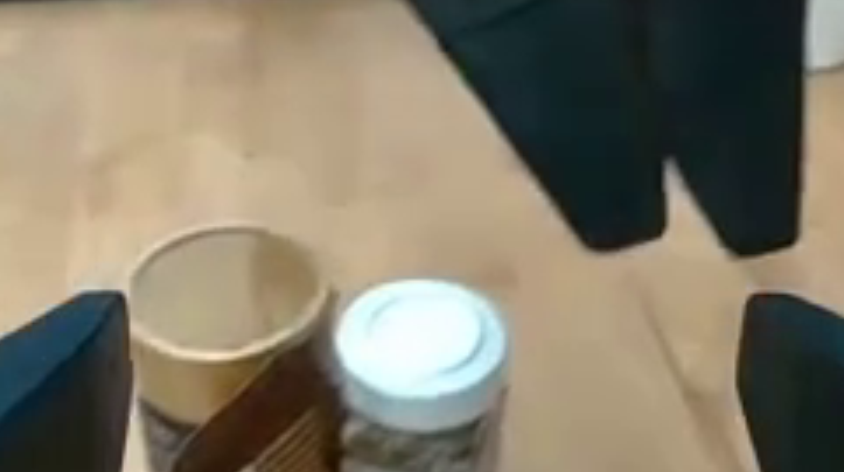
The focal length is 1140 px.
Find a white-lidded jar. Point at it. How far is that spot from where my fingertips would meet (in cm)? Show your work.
Where the fingertips would meet: at (440, 360), depth ≈ 11.0 cm
White-lidded jar: at (422, 347), depth ≈ 29.1 cm
Ahead = object depth - fingertip depth = 29.1 - 11.0 = 18.1 cm
Right of the fingertips ≈ 1.2 cm
Down from the fingertips ≈ 2.8 cm
Straight-line distance = √(ahead² + right² + down²) = √(18.1² + 1.2² + 2.8²) = 18.4 cm
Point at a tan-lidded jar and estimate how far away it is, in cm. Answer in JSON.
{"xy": [229, 288], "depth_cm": 31.7}
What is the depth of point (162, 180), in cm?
53.9
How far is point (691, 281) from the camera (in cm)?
47.1
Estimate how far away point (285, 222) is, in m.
0.511
